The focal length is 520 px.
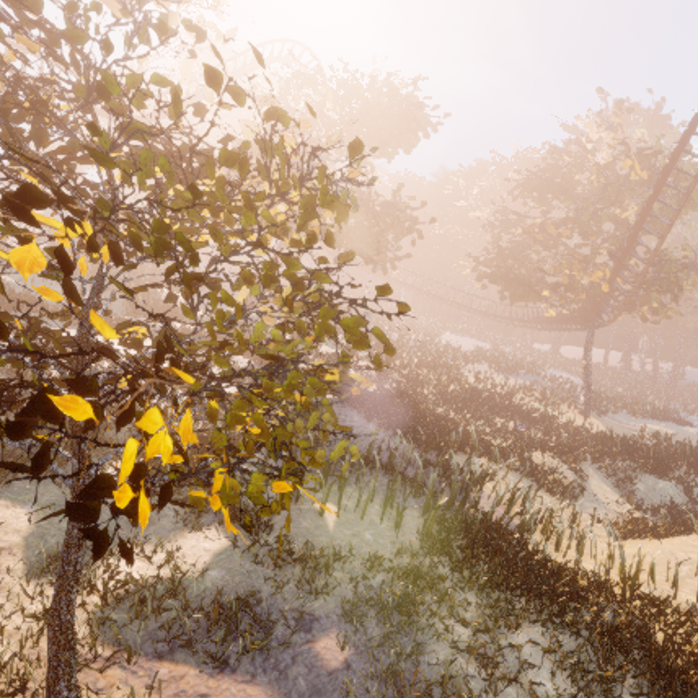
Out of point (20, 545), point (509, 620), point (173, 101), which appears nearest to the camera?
point (173, 101)

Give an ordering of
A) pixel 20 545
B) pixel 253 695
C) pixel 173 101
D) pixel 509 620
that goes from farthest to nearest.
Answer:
pixel 509 620 > pixel 20 545 > pixel 253 695 > pixel 173 101

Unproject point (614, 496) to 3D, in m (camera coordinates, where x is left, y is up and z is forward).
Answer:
(-10.54, -5.73, 21.07)

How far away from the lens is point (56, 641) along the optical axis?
17.0ft

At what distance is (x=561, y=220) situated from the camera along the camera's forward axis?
1267 inches

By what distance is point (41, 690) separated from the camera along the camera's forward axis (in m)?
5.97

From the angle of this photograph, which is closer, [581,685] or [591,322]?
[581,685]

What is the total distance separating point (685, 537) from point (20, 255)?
810 inches

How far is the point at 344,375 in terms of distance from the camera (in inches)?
193

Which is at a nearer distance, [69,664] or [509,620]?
[69,664]

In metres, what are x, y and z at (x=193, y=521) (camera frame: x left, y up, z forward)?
(2.69, -2.93, 9.45)

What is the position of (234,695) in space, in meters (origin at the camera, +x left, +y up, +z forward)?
(1.29, -3.89, 6.35)

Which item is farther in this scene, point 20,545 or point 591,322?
point 591,322

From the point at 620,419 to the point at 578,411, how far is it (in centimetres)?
565

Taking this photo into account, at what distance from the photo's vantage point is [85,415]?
210cm

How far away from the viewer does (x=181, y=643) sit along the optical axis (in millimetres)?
7005

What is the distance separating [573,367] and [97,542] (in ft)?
205

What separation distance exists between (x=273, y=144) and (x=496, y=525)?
35.0 feet

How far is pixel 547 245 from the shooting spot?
1354 inches

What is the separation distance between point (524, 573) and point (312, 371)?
7569mm

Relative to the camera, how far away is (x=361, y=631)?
7.87 meters

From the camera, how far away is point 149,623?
7.22 metres

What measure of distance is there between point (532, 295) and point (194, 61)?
34.0m
